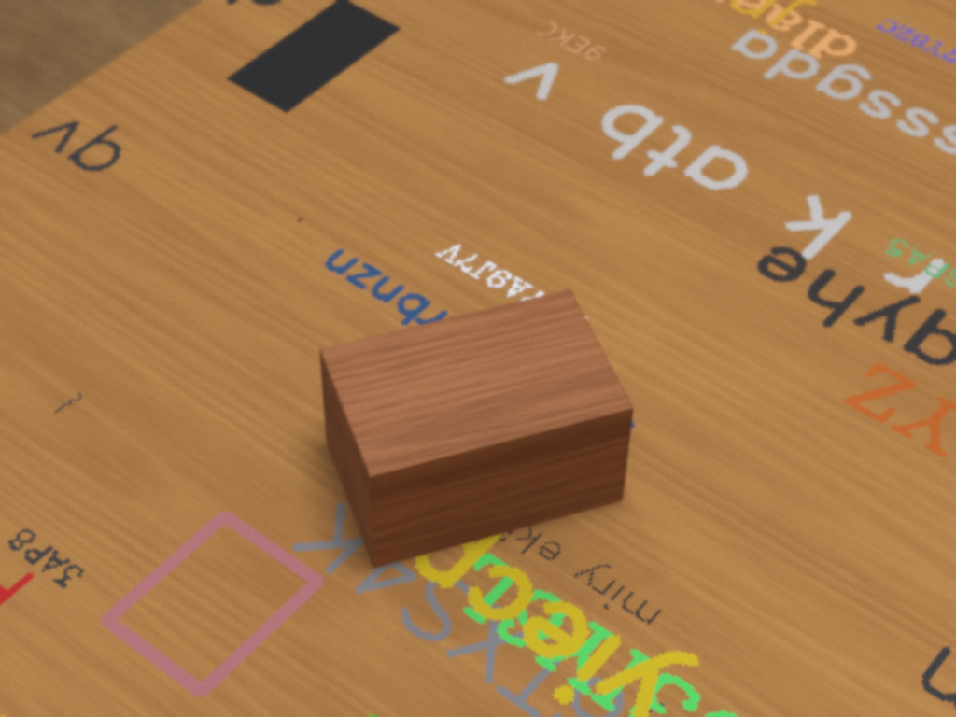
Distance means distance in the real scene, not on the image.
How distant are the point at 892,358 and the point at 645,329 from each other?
5.2 cm

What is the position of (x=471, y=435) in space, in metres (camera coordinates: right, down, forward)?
(-0.001, 0.014, 0.334)

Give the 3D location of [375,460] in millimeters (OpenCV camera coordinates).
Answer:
(-18, 18, 329)

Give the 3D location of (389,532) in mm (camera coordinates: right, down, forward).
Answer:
(-16, 32, 341)

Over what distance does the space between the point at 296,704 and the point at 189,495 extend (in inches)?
2.06

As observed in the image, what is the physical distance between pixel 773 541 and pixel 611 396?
45 mm

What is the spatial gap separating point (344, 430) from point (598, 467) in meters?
0.048

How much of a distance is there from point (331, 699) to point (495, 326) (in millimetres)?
76

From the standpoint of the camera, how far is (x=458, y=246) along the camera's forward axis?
40.7 cm

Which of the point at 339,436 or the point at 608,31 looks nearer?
the point at 339,436

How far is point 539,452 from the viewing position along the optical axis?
0.339m

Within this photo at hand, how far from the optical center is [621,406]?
339 millimetres

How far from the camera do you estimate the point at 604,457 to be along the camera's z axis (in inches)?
13.66

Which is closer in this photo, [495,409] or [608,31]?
[495,409]

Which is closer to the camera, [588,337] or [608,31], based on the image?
[588,337]

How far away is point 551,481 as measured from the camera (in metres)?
0.347

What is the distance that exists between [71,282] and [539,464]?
0.119 m

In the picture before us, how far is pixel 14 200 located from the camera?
0.415m

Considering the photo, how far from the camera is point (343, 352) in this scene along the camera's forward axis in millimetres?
347

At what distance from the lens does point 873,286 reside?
0.400 m

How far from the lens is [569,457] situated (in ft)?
1.126
